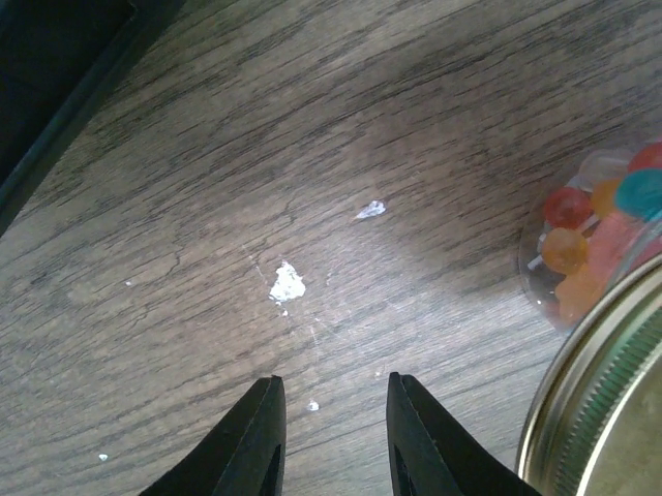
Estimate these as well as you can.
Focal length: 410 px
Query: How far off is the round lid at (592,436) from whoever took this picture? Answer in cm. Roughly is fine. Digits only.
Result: 7
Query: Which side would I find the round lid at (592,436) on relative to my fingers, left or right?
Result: right
